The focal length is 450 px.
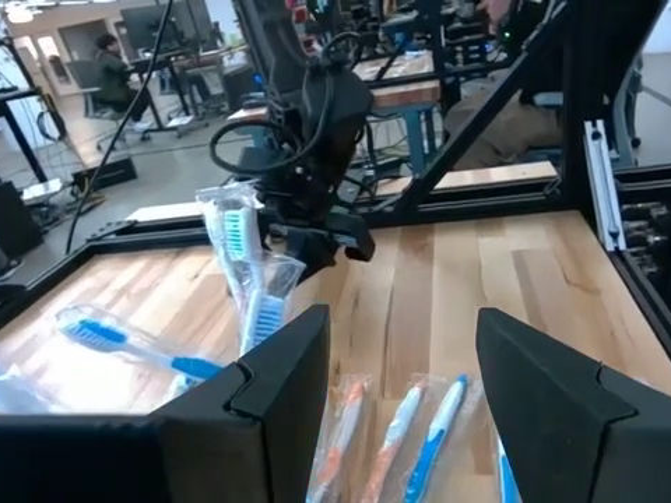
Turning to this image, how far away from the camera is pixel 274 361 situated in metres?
0.077

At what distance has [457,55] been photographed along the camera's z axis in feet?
5.697

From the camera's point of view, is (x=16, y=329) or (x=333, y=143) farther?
(x=16, y=329)

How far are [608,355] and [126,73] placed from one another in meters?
5.154

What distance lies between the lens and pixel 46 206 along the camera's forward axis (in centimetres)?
366.1

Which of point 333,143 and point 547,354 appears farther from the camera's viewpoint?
point 333,143

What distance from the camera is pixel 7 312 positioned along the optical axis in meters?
0.616

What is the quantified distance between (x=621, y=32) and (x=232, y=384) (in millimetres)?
568

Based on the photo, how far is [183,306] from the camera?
0.565m

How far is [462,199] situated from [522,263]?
17.1cm

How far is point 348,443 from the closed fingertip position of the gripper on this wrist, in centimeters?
25.0

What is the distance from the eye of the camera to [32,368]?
51.3 centimetres

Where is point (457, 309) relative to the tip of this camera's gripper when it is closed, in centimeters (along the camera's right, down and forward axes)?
(10.5, 3.8, 33.6)

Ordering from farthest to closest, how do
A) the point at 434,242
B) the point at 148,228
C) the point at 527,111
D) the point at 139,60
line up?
1. the point at 139,60
2. the point at 527,111
3. the point at 148,228
4. the point at 434,242

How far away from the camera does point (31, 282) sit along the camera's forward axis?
0.659 m

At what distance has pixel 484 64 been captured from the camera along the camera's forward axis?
164.4cm

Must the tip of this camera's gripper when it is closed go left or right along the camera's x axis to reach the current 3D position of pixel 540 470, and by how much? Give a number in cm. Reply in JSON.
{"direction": "right", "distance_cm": 1.8}

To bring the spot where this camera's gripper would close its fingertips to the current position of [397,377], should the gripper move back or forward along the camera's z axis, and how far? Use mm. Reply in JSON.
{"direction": "forward", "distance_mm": 273}

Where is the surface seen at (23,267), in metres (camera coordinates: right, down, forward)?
(-1.987, 0.103, 2.997)

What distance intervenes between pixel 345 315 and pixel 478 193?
0.283 m

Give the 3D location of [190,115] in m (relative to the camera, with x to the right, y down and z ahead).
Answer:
(-1.597, -1.514, 5.137)

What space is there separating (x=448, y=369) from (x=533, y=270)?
0.558 ft

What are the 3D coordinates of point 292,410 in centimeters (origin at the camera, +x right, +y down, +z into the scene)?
(-0.6, 2.4, 7.0)

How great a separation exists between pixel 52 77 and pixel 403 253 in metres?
4.697

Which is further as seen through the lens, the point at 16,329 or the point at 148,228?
the point at 148,228

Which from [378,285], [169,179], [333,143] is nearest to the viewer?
[333,143]

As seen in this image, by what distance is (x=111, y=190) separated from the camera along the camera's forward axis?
3959 mm
